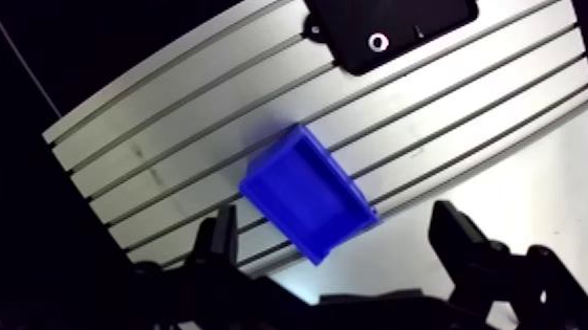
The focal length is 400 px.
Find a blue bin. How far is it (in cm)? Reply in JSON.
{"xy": [307, 206], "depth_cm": 56.1}
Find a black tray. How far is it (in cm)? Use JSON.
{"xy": [429, 16], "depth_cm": 45.9}
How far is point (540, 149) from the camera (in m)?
0.509
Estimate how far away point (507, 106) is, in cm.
49.7
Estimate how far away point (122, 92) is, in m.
0.516
